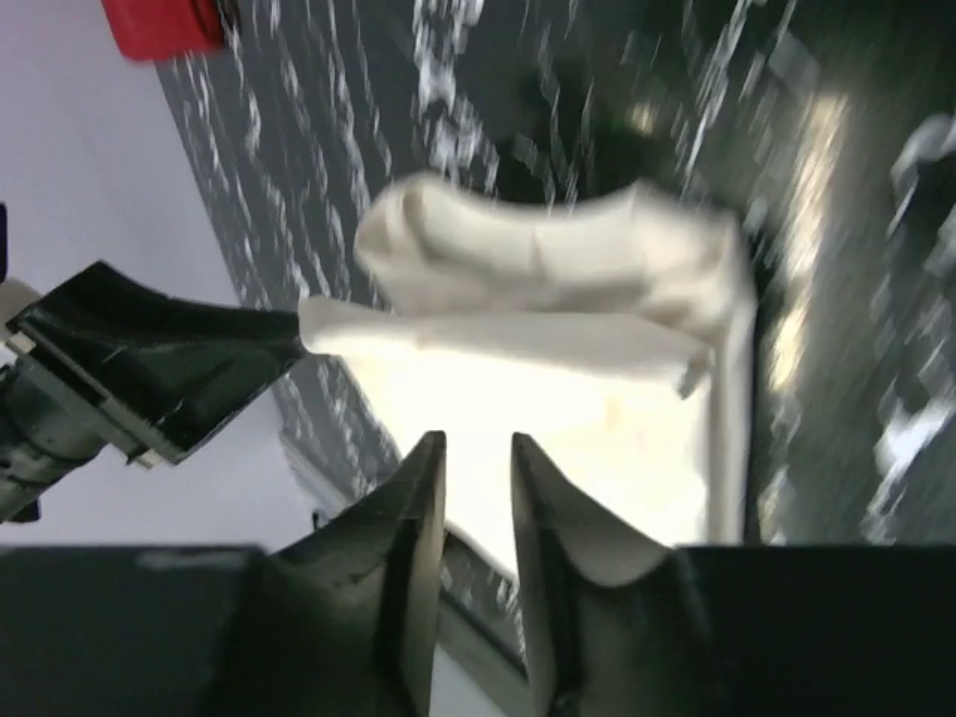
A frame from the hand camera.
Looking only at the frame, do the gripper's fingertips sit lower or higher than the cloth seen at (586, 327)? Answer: Lower.
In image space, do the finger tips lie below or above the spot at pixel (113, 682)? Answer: Above.
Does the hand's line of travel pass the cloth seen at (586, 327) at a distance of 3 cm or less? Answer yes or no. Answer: no
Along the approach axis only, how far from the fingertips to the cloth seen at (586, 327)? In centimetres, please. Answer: Approx. 7.2 cm.
